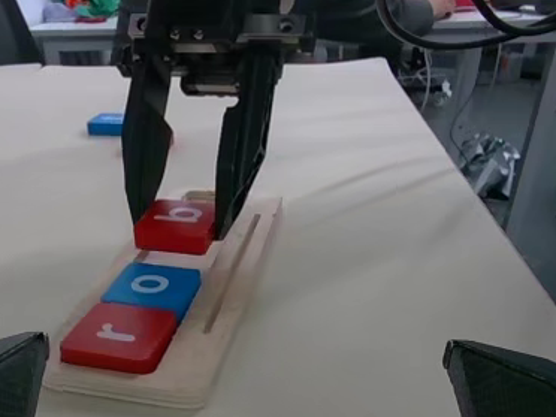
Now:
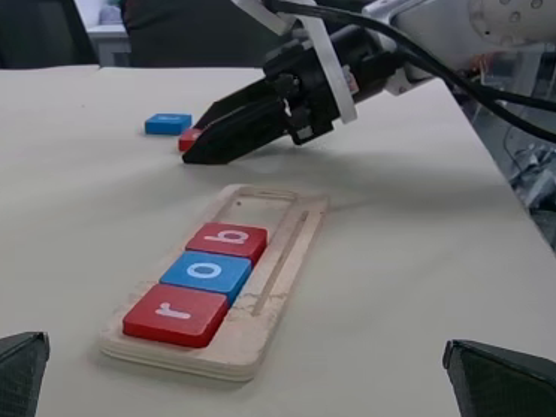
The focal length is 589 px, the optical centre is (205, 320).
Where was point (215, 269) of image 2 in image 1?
[162, 282]
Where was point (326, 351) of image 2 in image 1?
[284, 369]
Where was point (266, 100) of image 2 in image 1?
moved
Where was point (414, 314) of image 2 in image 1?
[375, 323]
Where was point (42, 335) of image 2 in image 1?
on the gripper
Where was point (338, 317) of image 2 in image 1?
[295, 329]
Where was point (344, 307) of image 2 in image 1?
[301, 317]
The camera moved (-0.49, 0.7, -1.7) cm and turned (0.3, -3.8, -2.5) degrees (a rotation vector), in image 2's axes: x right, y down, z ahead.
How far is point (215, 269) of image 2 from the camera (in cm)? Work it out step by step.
Same point in image 1: (162, 282)
Lens distortion: small
Without the rotation = (162, 282) rotated by (-0.3, 3.8, 2.5) degrees = (203, 284)
Parallax in y = 284 - 269 = 15 px
Pixels from centre = 284 - 320 = -36 px
Depth = (focal length * move down - pixels from centre * move ahead) / parallax = (589 * 0.7 - (-36) * (-1.7)) / 15 = (412.3 - 61.2) / 15 = 351.1 / 15 = 23.4 cm
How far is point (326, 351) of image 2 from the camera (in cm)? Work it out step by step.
Same point in image 1: (284, 369)
Lens distortion: small
Without the rotation = (284, 369) rotated by (-0.3, 3.8, 2.5) degrees = (322, 377)
Parallax in y = 377 - 351 = 26 px
Pixels from centre = 377 - 320 = 57 px
Depth = (focal length * move down - pixels from centre * move ahead) / parallax = (589 * 0.7 - 57 * (-1.7)) / 26 = (412.3 - (-96.9)) / 26 = 509.2 / 26 = 19.6 cm
